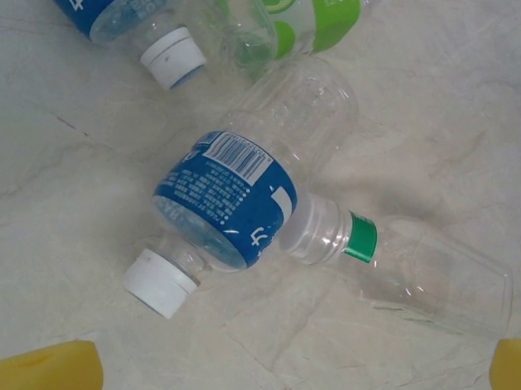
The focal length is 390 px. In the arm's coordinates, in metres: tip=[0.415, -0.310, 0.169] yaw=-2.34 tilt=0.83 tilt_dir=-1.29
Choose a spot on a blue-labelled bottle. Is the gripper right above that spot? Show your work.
Blue-labelled bottle: at (229, 197)
Going straight down, the gripper lands at: (168, 331)
Offset right in the picture: about 0.009 m
Offset up in the picture: about 0.061 m
Picture right, in the arm's axes = (cos(yaw), sin(yaw)) = (cos(-2.34), sin(-2.34)) = (-0.696, -0.718)
Picture up, in the arm's axes = (-sin(yaw), cos(yaw)) = (0.718, -0.696)
Move = offset right * picture right + offset up * picture up = 0.009 * (-0.696, -0.718) + 0.061 * (0.718, -0.696) = (0.038, -0.049) m
New position = tip + move = (0.415, -0.310) + (0.038, -0.049) = (0.453, -0.359) m
Distance to move = sqrt(0.038^2 + (-0.049)^2) = 0.062 m
Lined up (within 0.02 m)? 0.062 >= 0.02, so no
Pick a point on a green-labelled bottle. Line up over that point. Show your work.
Green-labelled bottle: at (318, 4)
Going straight down, the gripper lands at: (168, 331)
Offset right in the picture: about 0.060 m
Offset up in the picture: about 0.189 m
Picture right, in the arm's axes = (cos(yaw), sin(yaw)) = (cos(-2.34), sin(-2.34)) = (-0.696, -0.718)
Picture up, in the arm's axes = (-sin(yaw), cos(yaw)) = (0.718, -0.696)
Move = offset right * picture right + offset up * picture up = 0.060 * (-0.696, -0.718) + 0.189 * (0.718, -0.696) = (0.094, -0.175) m
New position = tip + move = (0.415, -0.310) + (0.094, -0.175) = (0.509, -0.485) m
Distance to move = sqrt(0.094^2 + (-0.175)^2) = 0.199 m
Lined up before moving (within 0.02 m)? 0.199 >= 0.02, so no
